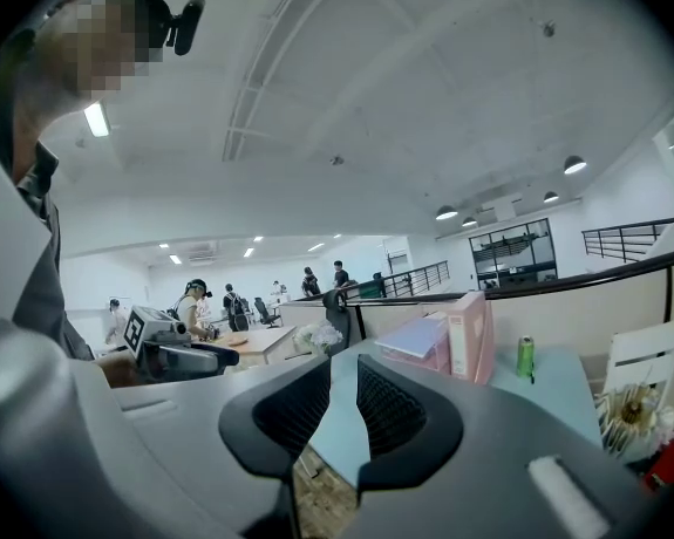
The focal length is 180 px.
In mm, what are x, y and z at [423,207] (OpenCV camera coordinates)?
(2585, -1847, 4799)

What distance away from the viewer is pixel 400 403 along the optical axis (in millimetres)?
62

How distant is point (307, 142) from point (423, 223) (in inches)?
161.79

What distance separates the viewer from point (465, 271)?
5.904m

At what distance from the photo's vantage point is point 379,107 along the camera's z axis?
7.009ft

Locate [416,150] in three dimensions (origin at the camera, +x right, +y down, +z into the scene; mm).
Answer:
(1643, -2484, 3076)

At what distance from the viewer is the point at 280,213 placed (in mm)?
2938

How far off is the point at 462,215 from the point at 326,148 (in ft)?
17.246

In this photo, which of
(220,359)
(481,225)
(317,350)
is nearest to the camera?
(220,359)

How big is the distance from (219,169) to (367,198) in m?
3.022

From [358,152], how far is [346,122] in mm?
752

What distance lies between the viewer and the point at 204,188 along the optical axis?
227.2cm

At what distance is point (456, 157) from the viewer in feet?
10.606

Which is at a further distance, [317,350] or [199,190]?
[199,190]

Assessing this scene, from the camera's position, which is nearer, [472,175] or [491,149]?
[491,149]

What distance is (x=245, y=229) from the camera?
102.04 inches

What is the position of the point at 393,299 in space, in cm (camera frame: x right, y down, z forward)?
(40.4, 21.5, 122.5)

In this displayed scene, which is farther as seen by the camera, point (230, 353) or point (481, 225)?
point (481, 225)

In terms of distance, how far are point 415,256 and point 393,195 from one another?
2.231 metres

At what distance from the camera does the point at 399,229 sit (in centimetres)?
449.1

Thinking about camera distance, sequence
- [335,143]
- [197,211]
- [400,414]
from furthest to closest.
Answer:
[335,143] > [197,211] > [400,414]

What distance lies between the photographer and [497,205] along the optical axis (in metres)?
4.301

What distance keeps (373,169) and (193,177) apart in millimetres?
3452
